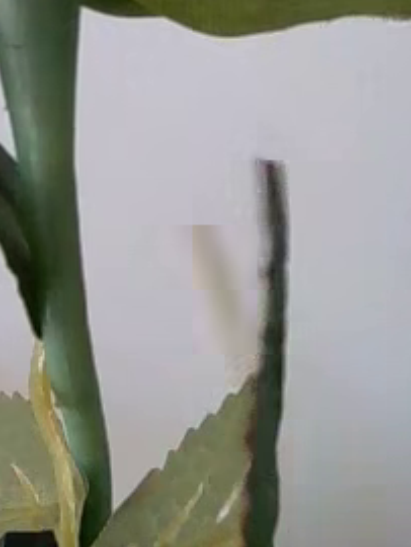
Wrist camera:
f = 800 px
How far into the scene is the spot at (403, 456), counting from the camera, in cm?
about 44.0 centimeters
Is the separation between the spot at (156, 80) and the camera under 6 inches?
no
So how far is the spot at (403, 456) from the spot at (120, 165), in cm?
about 21.0 centimeters
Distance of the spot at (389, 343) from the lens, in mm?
about 432 millimeters
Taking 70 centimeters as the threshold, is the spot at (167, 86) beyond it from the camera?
no
